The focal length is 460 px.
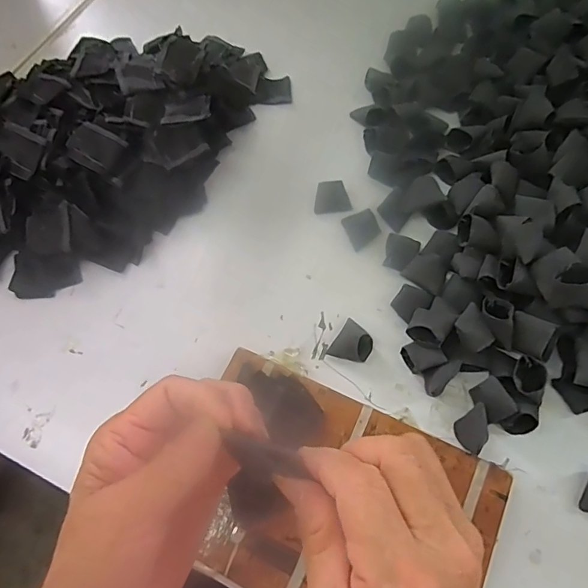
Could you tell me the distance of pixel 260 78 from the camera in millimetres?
617

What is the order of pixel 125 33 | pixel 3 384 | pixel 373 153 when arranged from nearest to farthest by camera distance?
pixel 3 384, pixel 373 153, pixel 125 33

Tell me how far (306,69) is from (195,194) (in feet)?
0.850

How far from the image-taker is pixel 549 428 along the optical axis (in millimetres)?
422

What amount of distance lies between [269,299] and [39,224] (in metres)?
0.264

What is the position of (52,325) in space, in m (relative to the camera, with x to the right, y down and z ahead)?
(-0.257, 0.034, 0.488)

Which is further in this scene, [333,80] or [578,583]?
[333,80]

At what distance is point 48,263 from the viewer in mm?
495

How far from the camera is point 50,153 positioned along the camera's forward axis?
49.5 cm

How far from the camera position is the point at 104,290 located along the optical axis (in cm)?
50.1

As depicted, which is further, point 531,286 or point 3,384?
point 3,384

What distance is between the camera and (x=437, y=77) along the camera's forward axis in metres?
0.580

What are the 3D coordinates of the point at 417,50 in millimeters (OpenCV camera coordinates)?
(169, -333, 625)

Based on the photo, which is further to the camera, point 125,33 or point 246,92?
point 125,33

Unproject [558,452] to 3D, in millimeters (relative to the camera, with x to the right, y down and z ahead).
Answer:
(238, 142, 411)

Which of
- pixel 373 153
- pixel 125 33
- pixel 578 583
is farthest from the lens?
pixel 125 33

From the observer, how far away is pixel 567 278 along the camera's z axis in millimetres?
381

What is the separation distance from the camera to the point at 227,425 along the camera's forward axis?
0.199 meters

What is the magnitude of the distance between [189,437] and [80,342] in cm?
33.3

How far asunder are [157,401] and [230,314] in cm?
28.1

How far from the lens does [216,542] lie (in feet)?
1.259

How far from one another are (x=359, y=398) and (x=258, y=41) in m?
0.541
